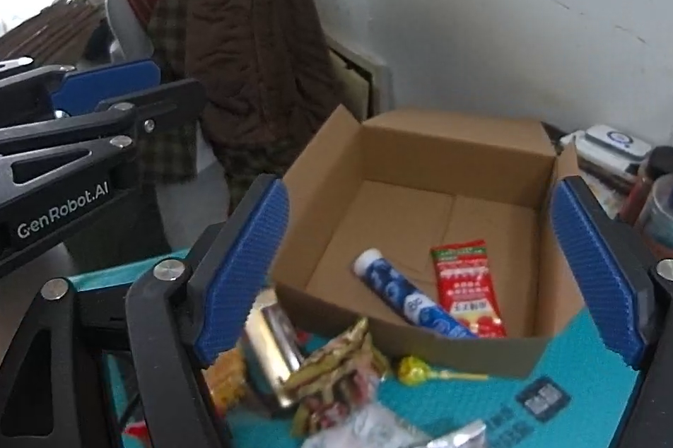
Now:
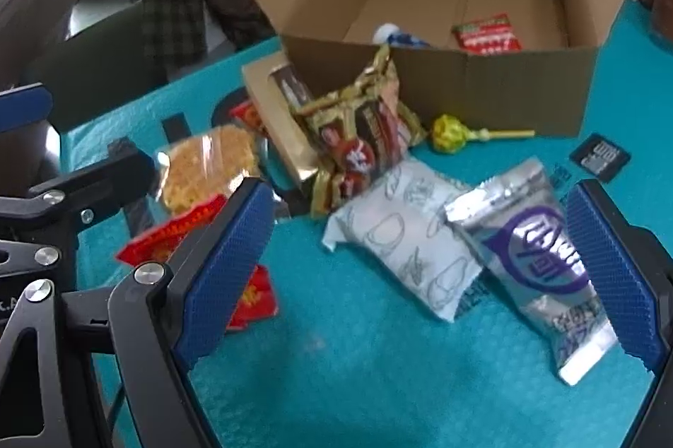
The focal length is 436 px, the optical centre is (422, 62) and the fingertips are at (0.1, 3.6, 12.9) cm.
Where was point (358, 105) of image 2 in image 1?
[335, 378]
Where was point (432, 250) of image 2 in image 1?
out of view
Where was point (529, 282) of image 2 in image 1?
out of view
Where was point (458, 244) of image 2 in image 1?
out of view
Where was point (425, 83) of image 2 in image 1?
[396, 339]
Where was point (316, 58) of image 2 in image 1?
[301, 302]
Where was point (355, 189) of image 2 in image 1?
[329, 425]
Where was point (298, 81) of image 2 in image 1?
[284, 315]
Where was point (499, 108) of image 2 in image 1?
[460, 360]
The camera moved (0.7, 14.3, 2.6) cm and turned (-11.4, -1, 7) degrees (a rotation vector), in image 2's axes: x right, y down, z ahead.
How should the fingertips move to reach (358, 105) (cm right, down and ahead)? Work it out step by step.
Match in image 1: (335, 378)
Lens distortion: too large to triangulate
Depth: about 24.6 cm
Right of the camera = (x - centre x) * depth / focal length = (358 - 422) * 24.6 / 436 = -3.6 cm
Down from the camera = (y - centre y) * depth / focal length = (105 - 62) * 24.6 / 436 = 2.4 cm
From the fingertips = (right, down, depth) - fingertips = (-3.6, 2.4, 24.6) - (0.1, 3.6, 12.9) = (-3.7, -1.2, 11.7) cm
Would closing now pinch that exact spot? no
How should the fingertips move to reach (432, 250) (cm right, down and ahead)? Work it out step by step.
Match in image 1: out of view, so can't triangulate
Depth: about 22.4 cm
Right of the camera: about 0.6 cm
Down from the camera: about 10.3 cm
From the fingertips = (right, down, depth) - fingertips = (0.6, 10.3, 22.4) - (0.1, 3.6, 12.9) = (0.5, 6.7, 9.5) cm
Would closing now pinch that exact spot? no
